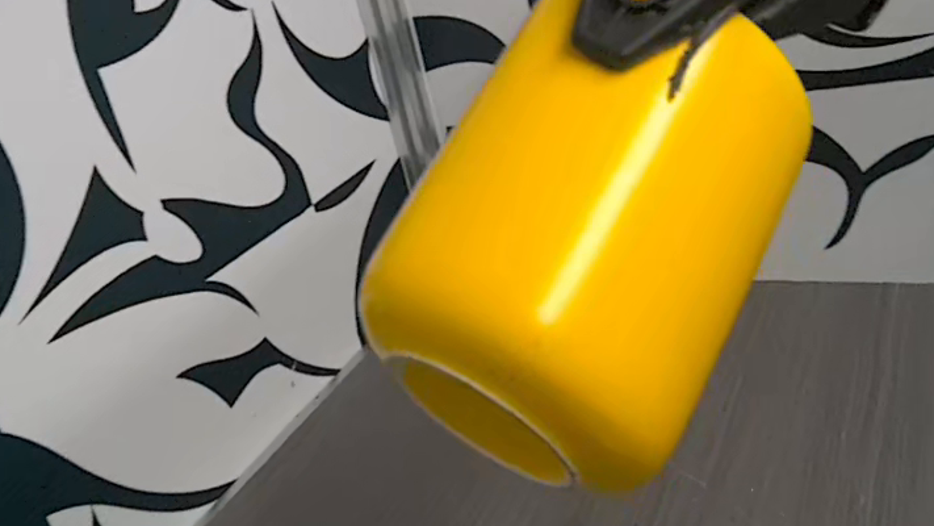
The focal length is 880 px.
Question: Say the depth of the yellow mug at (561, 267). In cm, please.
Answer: approximately 18 cm

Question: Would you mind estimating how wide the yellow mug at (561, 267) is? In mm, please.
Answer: approximately 76 mm

